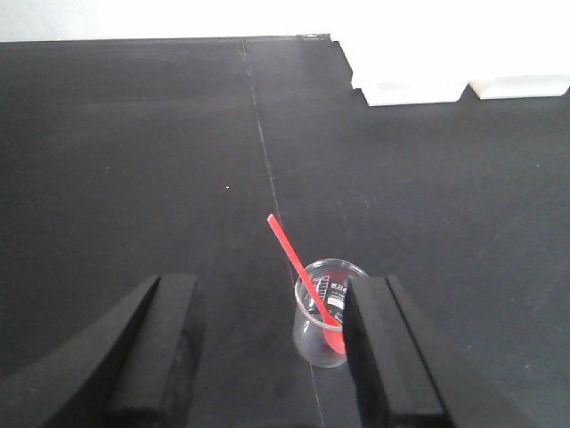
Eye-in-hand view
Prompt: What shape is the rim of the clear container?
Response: Round

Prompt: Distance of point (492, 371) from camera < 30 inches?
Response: Yes.

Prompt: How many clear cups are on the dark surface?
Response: There is one clear cup.

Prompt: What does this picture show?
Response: A clear cup with a red utensil in it stands on a dark surface between two dark gripper fingers, with white objects at the top right.

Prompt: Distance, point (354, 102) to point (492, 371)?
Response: Roughly 14.6 inches.

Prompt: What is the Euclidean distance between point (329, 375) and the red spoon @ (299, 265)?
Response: Roughly 4.0 inches.

